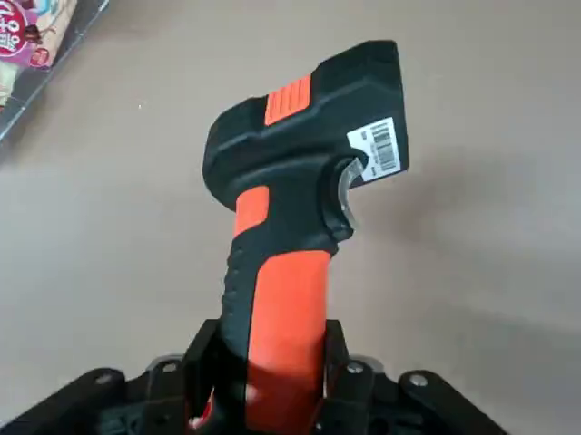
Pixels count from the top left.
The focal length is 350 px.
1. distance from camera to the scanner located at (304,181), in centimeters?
Roughly 13.7 centimeters from the viewpoint.
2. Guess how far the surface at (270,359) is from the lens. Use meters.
About 0.118 meters.
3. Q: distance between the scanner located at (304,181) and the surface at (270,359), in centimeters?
Best guess: 6.6 centimeters.
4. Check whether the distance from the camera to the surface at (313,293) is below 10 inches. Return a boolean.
true
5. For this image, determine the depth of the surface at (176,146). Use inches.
It's about 14.8 inches away.
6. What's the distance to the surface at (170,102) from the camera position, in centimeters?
37.7 centimeters from the camera.
